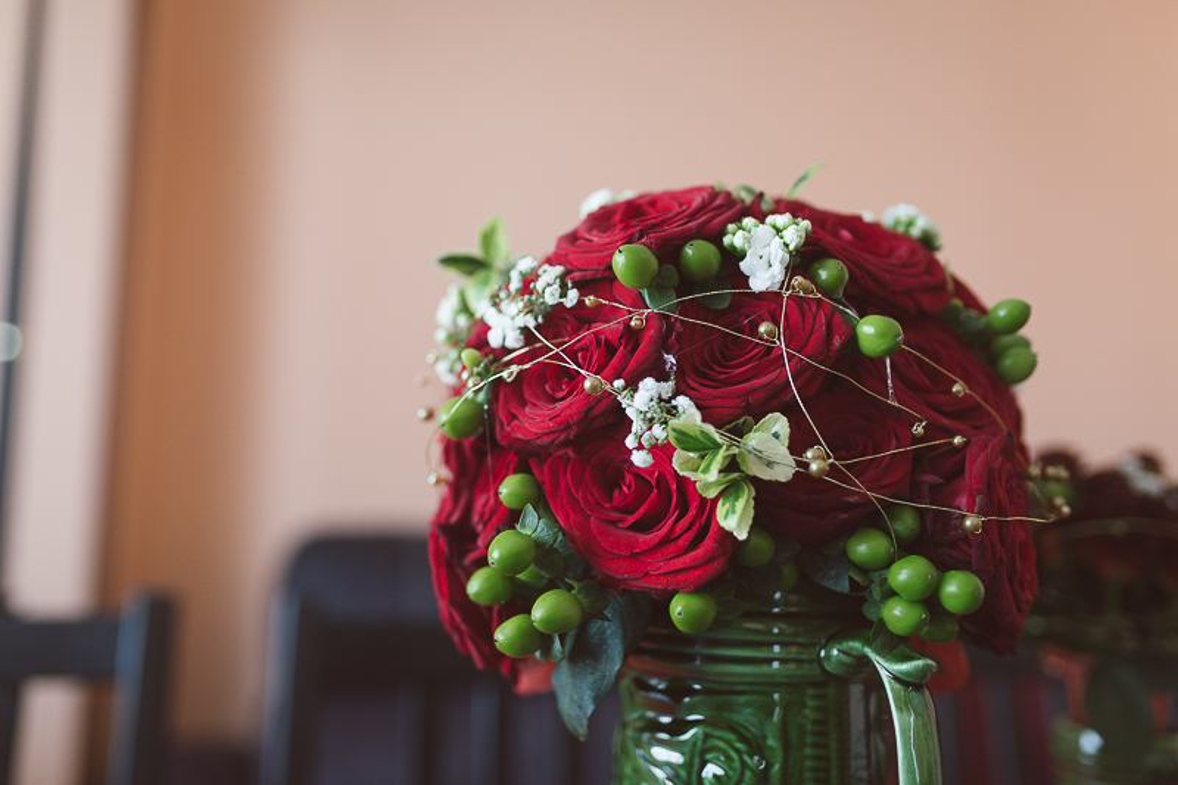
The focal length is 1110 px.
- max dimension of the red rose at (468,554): 100 mm
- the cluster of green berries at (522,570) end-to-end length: 61 mm
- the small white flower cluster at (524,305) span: 36 mm
